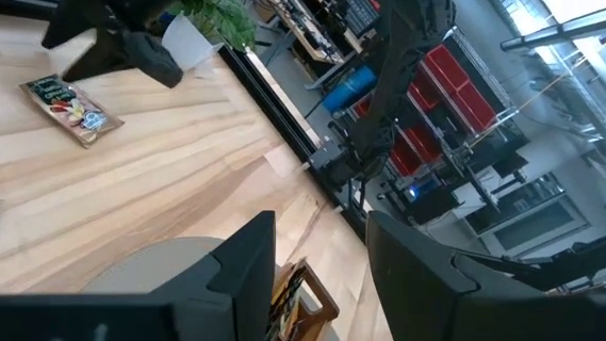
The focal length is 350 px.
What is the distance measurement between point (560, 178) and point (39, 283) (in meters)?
5.257

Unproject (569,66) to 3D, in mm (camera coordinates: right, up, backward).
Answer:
(3004, 1174, -3953)

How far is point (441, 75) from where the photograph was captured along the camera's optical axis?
4.171 m

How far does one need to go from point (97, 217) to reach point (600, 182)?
543.0 centimetres

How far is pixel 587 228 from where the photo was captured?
4.367 m

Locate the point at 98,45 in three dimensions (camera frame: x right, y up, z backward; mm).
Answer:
(-188, 115, -307)

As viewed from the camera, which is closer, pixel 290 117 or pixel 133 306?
pixel 133 306

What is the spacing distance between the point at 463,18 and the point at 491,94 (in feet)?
3.224

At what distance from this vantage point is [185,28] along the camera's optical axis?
0.491 metres

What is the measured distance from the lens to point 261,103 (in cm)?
69.0

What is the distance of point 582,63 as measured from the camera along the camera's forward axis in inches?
153.54

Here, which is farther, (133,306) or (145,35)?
(145,35)

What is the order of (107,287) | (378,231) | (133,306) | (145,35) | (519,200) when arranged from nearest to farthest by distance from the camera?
(133,306)
(378,231)
(107,287)
(145,35)
(519,200)

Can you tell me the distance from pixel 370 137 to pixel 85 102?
440 mm

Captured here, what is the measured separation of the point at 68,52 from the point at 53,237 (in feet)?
0.736

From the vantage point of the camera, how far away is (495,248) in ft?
15.204

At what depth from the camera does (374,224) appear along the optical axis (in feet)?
0.313

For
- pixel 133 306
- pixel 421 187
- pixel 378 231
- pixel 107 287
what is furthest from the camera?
pixel 421 187

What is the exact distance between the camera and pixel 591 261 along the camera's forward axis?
585 mm

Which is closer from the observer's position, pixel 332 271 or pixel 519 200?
pixel 332 271

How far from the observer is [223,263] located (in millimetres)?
70

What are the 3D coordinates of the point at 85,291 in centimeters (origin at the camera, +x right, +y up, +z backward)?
(-15.8, -8.8, -24.4)

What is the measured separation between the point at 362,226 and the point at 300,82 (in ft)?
11.949
